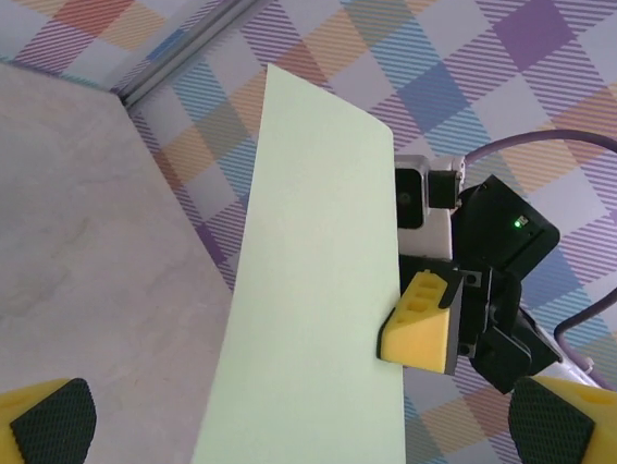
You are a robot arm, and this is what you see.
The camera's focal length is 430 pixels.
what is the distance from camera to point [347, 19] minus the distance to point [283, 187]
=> I'd say 61.6 cm.
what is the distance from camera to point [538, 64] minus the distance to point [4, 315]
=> I'd say 30.0 cm.
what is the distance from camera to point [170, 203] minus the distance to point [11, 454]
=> I'd say 69.1 cm.
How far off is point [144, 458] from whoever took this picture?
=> 43.8 cm from the camera.
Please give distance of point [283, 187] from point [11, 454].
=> Looks like 9.8 cm.
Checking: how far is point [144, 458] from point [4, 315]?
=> Somewhere around 20.1 cm.
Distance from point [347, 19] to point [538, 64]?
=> Around 32.3 cm, point to point.
